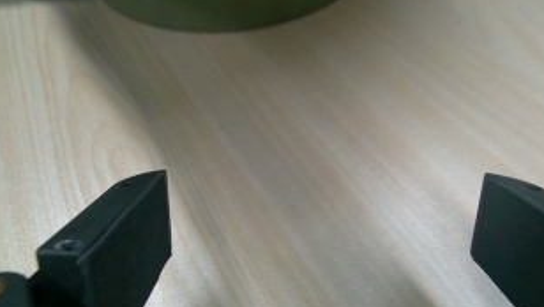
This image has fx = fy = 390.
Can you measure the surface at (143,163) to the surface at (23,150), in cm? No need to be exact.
That's roughly 5 cm.
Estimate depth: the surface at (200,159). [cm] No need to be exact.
I'd say 14 cm.
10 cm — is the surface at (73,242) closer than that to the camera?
yes
